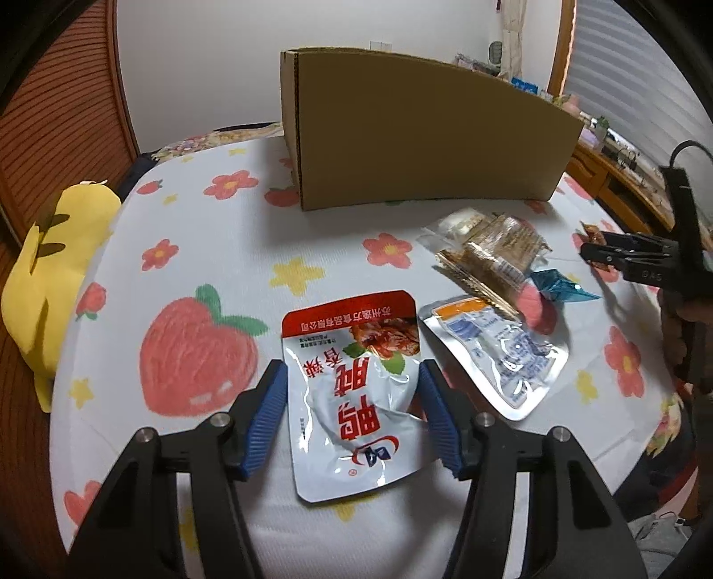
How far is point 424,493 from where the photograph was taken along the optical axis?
0.310 feet

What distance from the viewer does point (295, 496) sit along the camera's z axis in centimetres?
9.1

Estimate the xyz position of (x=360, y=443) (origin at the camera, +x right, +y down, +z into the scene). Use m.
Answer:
(0.003, 0.060, 0.099)

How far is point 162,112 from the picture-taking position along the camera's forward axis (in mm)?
1248

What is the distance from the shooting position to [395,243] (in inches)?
7.50

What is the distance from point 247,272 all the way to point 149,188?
218mm

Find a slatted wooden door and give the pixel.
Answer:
(58, 134)

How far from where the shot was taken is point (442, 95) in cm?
14.6

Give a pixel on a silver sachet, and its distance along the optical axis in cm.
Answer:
(499, 352), 12.4 cm

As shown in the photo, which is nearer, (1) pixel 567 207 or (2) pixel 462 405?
(2) pixel 462 405

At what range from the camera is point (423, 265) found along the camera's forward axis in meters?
0.179

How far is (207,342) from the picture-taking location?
13.3 centimetres

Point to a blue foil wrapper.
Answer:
[557, 287]

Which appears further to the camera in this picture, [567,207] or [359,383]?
[567,207]

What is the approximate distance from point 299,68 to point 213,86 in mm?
1980

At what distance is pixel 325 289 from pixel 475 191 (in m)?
0.181

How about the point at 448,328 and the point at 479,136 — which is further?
the point at 479,136

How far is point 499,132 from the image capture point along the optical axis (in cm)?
18.0

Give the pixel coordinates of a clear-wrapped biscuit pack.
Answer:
(495, 258)

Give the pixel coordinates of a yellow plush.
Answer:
[49,267]

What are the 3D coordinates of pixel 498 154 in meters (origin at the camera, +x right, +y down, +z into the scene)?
(0.132, -0.128, 0.200)

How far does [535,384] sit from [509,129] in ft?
0.672
